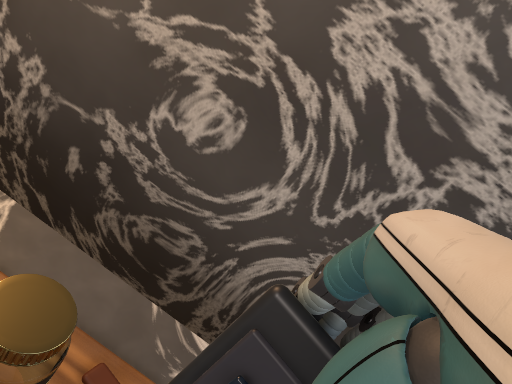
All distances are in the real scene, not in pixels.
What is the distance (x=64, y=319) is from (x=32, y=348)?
38mm

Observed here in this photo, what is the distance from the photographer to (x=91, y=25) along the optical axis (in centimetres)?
103.2

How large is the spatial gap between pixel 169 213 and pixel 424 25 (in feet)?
2.442

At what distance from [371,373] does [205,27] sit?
3.154ft

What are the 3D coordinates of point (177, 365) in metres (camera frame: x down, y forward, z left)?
(0.242, 0.644, 0.109)

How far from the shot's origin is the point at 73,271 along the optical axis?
65.2 cm

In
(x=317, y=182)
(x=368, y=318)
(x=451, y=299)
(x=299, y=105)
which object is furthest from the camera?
(x=317, y=182)

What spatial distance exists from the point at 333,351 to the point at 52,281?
335 millimetres

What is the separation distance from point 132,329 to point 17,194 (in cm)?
89.5

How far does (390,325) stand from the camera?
0.089 m

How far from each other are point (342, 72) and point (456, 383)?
0.906 m

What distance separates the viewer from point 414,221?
118 millimetres

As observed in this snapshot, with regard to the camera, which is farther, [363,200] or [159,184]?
[159,184]

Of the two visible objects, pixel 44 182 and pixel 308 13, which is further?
pixel 44 182

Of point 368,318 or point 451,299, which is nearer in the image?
point 451,299

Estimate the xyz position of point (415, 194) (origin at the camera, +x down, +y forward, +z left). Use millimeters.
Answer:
(5, 996, -343)

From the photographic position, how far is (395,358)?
8.2 cm

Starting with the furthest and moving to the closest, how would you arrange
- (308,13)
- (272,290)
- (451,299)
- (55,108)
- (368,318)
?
1. (55,108)
2. (308,13)
3. (368,318)
4. (272,290)
5. (451,299)

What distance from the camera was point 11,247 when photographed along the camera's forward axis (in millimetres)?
624

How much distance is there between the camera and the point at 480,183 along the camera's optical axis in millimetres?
945

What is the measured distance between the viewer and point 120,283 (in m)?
0.682

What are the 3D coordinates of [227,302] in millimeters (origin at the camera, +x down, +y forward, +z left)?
(311, 1303, 80)

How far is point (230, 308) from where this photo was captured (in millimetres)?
1310
